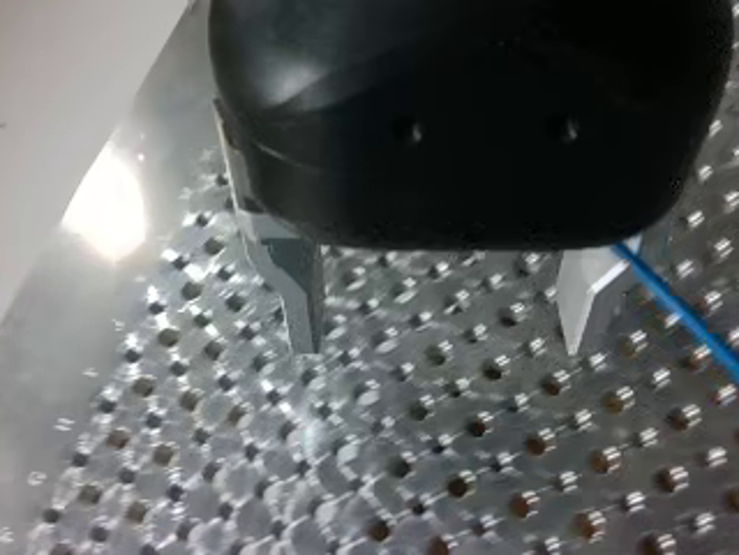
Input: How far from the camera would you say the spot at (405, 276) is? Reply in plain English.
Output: The spot at (405, 276) has a depth from the camera of 25.9 cm.
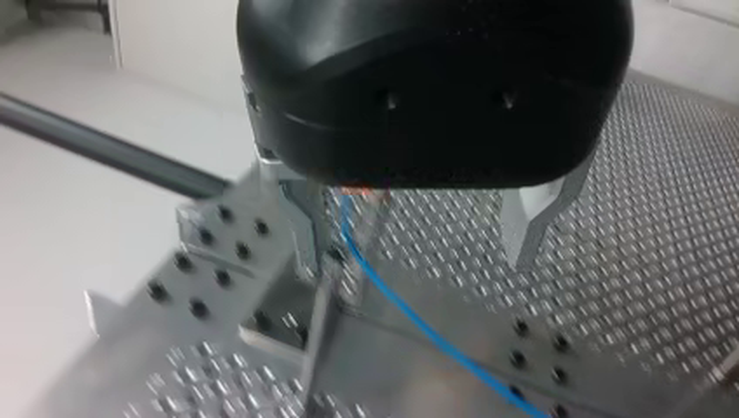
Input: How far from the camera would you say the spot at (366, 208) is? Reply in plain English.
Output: The spot at (366, 208) has a depth from the camera of 46.9 cm.
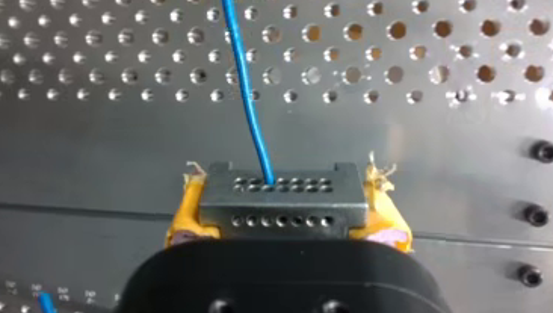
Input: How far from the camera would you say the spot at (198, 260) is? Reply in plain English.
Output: The spot at (198, 260) has a depth from the camera of 8.2 cm.
